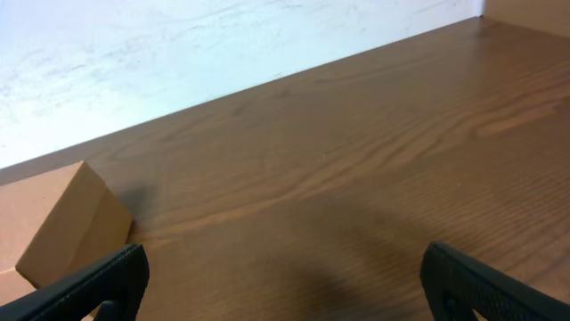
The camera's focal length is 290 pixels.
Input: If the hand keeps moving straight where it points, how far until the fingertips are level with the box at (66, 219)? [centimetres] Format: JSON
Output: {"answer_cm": 14.4}
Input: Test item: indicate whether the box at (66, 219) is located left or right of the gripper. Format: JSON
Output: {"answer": "left"}
